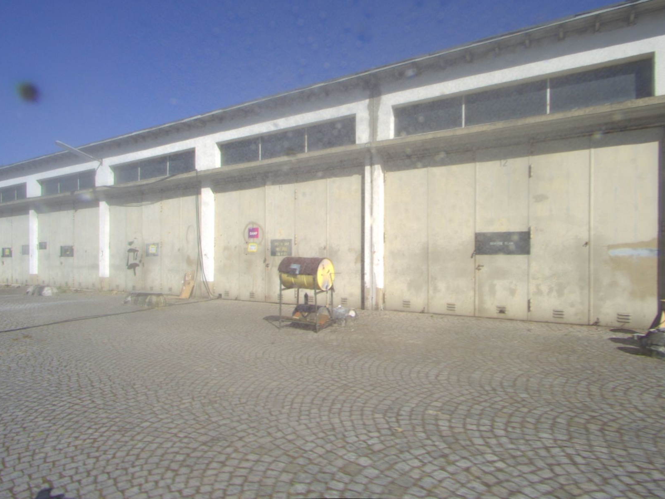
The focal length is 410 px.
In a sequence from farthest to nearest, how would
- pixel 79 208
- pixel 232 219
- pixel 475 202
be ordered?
pixel 79 208 → pixel 232 219 → pixel 475 202

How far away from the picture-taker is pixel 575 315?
7.83 m

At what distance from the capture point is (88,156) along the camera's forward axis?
16004mm

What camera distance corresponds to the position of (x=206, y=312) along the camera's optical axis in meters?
10.3

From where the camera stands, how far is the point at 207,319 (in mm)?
9010

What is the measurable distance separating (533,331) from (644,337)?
1661 millimetres

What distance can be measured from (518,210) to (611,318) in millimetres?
2584

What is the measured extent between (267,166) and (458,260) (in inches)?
236

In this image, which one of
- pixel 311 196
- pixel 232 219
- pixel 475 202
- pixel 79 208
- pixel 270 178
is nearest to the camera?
pixel 475 202

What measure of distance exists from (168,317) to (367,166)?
586cm

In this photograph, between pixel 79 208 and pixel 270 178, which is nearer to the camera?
pixel 270 178

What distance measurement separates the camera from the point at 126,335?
7.38 m

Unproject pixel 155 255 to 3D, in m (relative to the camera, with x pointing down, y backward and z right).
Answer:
(0.22, -14.95, -6.46)

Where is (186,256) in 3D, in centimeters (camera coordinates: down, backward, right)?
(23, -1393, -495)

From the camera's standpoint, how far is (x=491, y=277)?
28.5 ft

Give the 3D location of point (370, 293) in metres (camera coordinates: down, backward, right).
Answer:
(1.06, -10.07, 0.94)

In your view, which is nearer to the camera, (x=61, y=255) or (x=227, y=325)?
(x=227, y=325)

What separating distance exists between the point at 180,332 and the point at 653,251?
8.70 meters

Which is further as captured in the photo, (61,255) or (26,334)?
(61,255)

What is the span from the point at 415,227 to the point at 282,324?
3.88 meters

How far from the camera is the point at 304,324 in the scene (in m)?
8.05

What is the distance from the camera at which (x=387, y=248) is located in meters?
9.98

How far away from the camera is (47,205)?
19.3 meters
